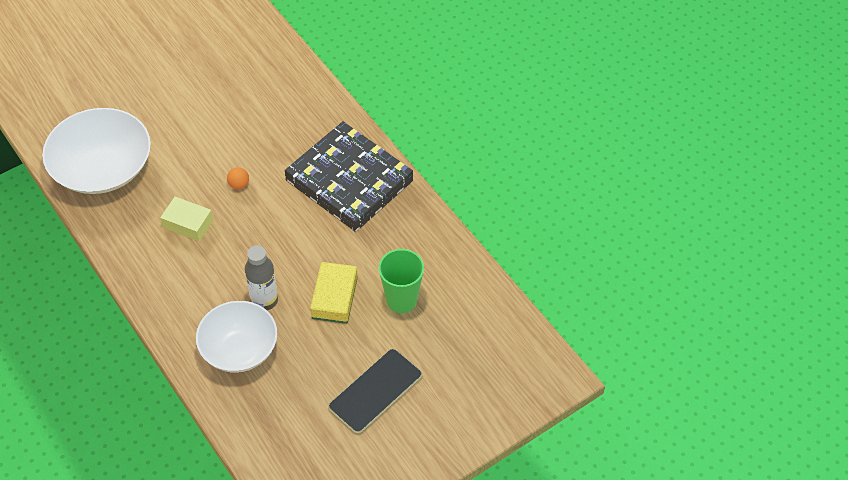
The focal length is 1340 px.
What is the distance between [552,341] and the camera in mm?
2233

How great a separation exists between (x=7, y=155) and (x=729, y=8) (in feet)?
6.63

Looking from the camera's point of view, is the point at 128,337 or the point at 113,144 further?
the point at 128,337

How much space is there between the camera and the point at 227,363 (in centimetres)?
219.9

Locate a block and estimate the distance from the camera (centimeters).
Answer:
(186, 218), 233.4 centimeters

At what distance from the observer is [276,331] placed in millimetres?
2187

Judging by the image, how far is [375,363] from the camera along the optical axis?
2197 millimetres

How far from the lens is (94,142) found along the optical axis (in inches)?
96.71

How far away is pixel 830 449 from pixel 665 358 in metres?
0.42

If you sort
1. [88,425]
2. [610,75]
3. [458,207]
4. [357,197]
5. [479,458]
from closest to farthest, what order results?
[479,458] → [357,197] → [88,425] → [458,207] → [610,75]

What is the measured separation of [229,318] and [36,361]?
1085 millimetres

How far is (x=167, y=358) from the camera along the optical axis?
2.21 m

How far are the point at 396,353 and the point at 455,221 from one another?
29.3 centimetres

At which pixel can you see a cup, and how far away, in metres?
[401,279], 2.271 metres

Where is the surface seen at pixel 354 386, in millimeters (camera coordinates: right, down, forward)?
(-113, 238, 2173)

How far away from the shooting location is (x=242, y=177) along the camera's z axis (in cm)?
238.1

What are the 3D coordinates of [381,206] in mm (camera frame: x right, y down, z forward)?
(-76, -60, 2378)

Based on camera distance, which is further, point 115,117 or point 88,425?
point 88,425

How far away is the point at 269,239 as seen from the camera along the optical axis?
2.35m
